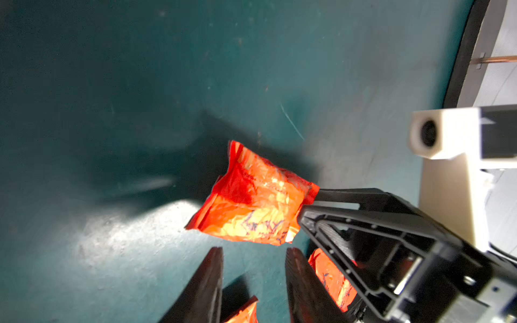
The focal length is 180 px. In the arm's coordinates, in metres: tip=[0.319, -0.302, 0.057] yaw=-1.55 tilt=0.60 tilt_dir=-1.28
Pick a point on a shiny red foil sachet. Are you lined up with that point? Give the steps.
Shiny red foil sachet: at (253, 200)
Going straight down, the gripper lands at: (240, 238)
Error right in the picture ≈ 0.010 m
Error up in the picture ≈ 0.021 m
Picture right, in the arm's axes = (cos(yaw), sin(yaw)) = (cos(-1.55), sin(-1.55)) = (0.021, -1.000)
Picture up, in the arm's axes = (-sin(yaw), cos(yaw)) = (1.000, 0.021)
Move = error right · picture right + error up · picture up = 0.010 · (0.021, -1.000) + 0.021 · (1.000, 0.021) = (0.021, -0.010) m
Target = tip + move = (0.319, -0.302) + (0.021, -0.010) = (0.340, -0.312) m
Length of the move = √(0.021² + (-0.010)²) = 0.023 m
Lined up (within 0.02 m)? 0.023 ≥ 0.02, so no
